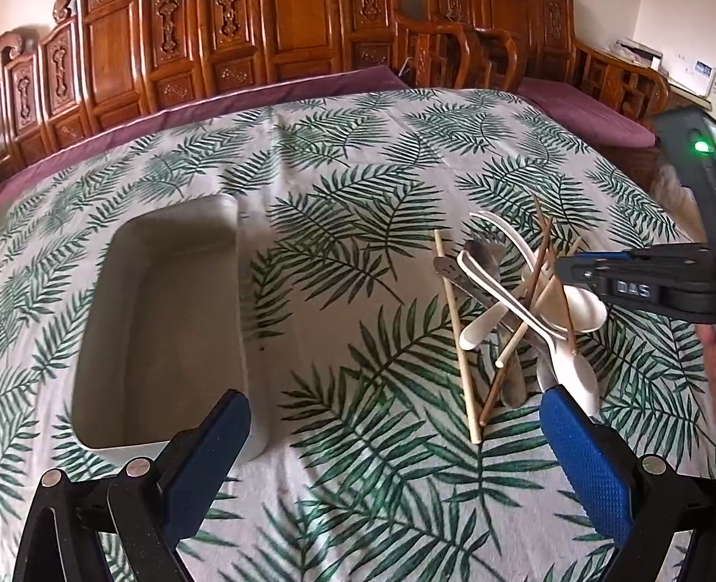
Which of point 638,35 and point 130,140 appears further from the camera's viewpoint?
point 638,35

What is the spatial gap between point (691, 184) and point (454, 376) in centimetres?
18.2

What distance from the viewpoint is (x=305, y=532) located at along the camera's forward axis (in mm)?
162

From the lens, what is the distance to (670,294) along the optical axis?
0.118 meters

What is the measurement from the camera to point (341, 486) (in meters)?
0.180

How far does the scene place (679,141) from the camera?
10.0 centimetres

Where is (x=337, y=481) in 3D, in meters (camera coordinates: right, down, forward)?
(-0.014, 0.107, 0.183)

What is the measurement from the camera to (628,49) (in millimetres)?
1035

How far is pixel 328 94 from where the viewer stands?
90.3 centimetres

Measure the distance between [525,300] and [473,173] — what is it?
0.681ft

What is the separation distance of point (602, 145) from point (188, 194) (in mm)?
1047

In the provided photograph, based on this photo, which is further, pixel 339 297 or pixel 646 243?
pixel 646 243

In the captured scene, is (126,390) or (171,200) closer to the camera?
(126,390)

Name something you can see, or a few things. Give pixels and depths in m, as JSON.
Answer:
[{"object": "leaf-print tablecloth", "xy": [372, 173], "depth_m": 0.393}, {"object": "empty grey tray", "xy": [162, 325], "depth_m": 0.256}]

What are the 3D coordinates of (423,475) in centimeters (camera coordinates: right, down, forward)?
(3.5, 10.5, 18.2)

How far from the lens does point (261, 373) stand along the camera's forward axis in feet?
0.757

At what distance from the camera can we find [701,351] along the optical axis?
8.29 inches

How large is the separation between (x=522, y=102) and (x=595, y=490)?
73.9cm
